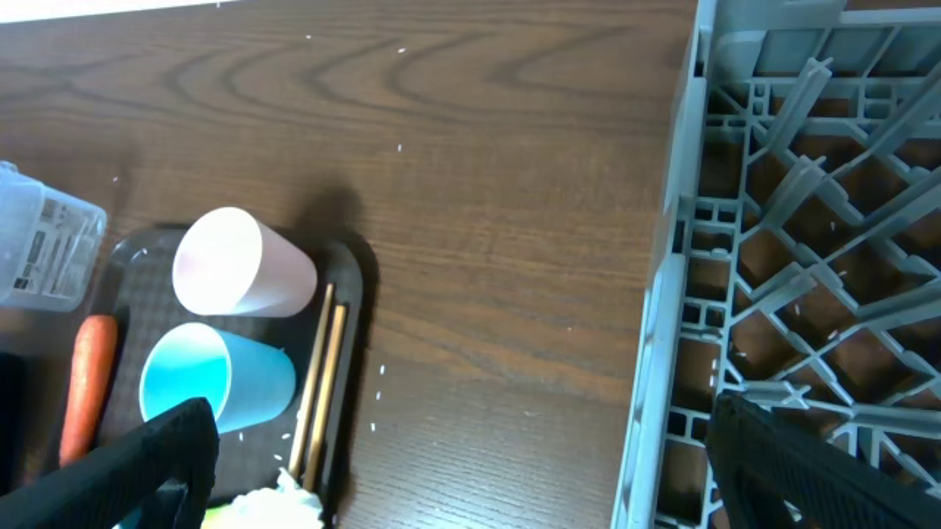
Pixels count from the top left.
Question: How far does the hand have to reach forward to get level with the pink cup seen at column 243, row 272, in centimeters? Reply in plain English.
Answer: 22.5 cm from the fingertips.

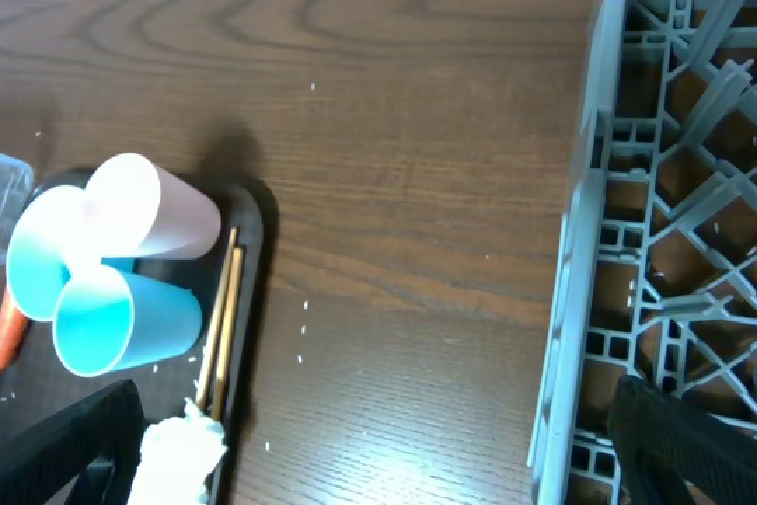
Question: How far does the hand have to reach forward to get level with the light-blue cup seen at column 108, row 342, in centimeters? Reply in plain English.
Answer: 21.0 cm from the fingertips.

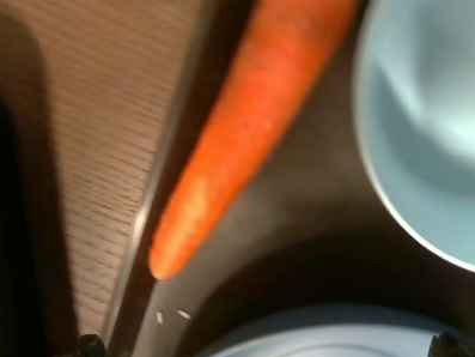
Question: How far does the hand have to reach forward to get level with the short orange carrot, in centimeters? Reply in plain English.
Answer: 6.5 cm from the fingertips.

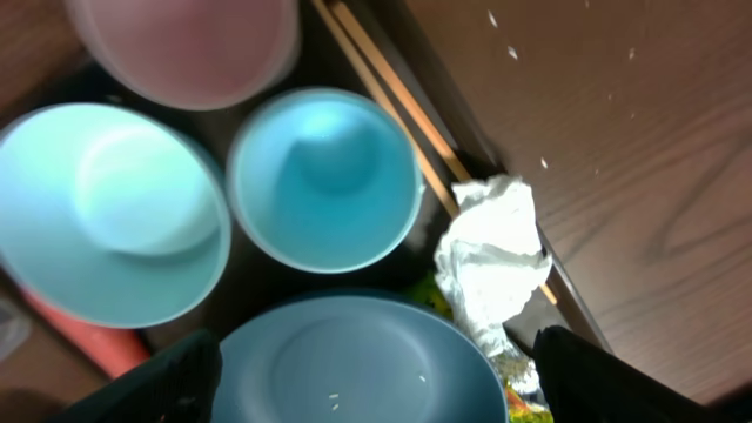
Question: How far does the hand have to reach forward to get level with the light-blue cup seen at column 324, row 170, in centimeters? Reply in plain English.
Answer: 14.6 cm from the fingertips.

